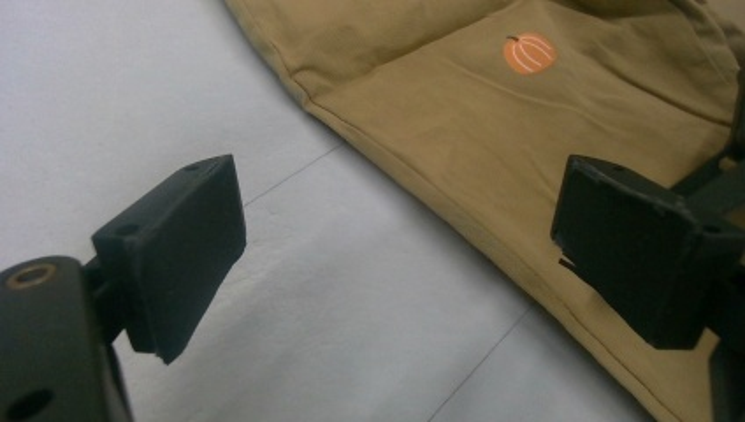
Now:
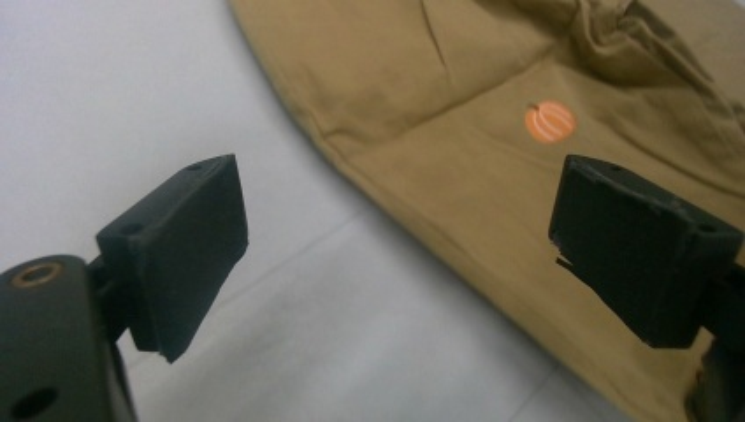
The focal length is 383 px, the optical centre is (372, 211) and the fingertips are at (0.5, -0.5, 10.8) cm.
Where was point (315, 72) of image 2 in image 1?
[281, 6]
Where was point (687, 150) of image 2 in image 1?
[675, 79]
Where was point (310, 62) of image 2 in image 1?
out of view
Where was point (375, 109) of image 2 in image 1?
[344, 44]
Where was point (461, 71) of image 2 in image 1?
[436, 3]
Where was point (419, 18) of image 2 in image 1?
out of view
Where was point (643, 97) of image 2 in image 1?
[630, 26]
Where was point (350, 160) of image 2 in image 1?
[318, 99]
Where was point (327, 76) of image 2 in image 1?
[293, 11]
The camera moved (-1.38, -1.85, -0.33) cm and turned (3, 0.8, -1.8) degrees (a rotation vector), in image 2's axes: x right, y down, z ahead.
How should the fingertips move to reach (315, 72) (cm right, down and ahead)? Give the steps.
In image 1: (281, 6)
Lens distortion: small
With the camera's turn undone = (281, 6) rotated by (-3, -0.8, 1.8) degrees = (284, 28)
Parallax in y = 28 - 72 = -44 px
Pixels from centre = 28 - 211 = -183 px
Depth = (focal length * move down - pixels from centre * move ahead) / parallax = (383 * (-1.85) - (-183) * (-0.33)) / (-44) = (-708.55 - 60.39) / (-44) = -768.94 / (-44) = 17.5 cm
Right of the camera = (x - centre x) * depth / focal length = (315 - 372) * 17.5 / 383 = -2.6 cm
Down from the camera = (y - centre y) * depth / focal length = (72 - 211) * 17.5 / 383 = -6.4 cm
From the fingertips = (right, down, depth) - fingertips = (-2.6, -6.4, 17.5) - (0.5, -0.5, 10.8) = (-3.1, -5.9, 6.7) cm
If I closed now, would that point be between the fingertips? no
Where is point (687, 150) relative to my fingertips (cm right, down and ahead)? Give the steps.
In image 1: (675, 79)
Lens distortion: small
With the camera's turn undone = (675, 79) rotated by (-3, -0.8, 1.8) degrees = (665, 112)
Parallax in y = 112 - 150 = -38 px
Pixels from centre = 112 - 211 = -99 px
Depth = (focal length * move down - pixels from centre * move ahead) / parallax = (383 * (-1.85) - (-99) * (-0.33)) / (-38) = (-708.55 - 32.67) / (-38) = -741.22 / (-38) = 19.5 cm
Right of the camera ≈ 16.3 cm
Down from the camera ≈ -3.1 cm
From the fingertips = (right, down, depth) - fingertips = (16.3, -3.1, 19.5) - (0.5, -0.5, 10.8) = (15.8, -2.6, 8.7) cm
If I closed now, would that point be between the fingertips? no
